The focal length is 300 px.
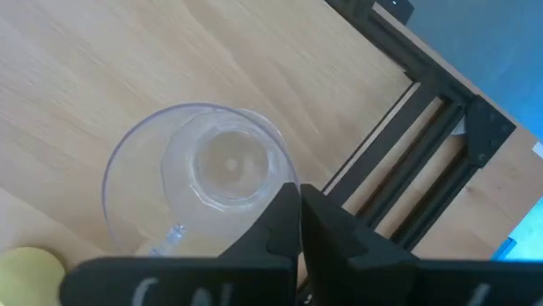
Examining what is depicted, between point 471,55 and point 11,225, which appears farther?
point 471,55

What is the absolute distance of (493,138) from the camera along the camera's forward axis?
34.6cm

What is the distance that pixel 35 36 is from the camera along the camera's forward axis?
0.576 ft

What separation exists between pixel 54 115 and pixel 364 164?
195 mm

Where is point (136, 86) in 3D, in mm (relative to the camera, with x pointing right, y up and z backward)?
(-86, 42, -186)

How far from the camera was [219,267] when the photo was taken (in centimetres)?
3.4

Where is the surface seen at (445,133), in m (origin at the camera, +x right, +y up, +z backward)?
(0.204, 0.023, -0.346)

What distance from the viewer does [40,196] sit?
329 millimetres

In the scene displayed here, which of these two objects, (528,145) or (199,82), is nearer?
(199,82)

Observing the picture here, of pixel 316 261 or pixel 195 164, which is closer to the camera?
pixel 316 261

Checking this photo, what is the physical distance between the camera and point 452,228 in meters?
0.380

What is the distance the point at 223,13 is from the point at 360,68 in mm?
96

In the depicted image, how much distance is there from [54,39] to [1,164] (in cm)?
23.4

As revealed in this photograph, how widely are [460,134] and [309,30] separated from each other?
0.265 metres

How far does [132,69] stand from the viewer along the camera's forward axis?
184 mm

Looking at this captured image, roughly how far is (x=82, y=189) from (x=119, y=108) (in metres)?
0.201

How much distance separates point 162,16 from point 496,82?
4.998ft

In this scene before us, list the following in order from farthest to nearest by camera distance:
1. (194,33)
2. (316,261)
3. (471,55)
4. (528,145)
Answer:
(471,55), (528,145), (194,33), (316,261)

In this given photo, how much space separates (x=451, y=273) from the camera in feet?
0.115

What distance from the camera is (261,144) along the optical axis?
0.626ft

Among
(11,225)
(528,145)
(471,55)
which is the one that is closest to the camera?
(11,225)

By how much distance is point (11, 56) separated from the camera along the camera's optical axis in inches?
6.90

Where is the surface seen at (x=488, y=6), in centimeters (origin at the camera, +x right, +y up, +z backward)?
(86.8, 58.3, -117.7)
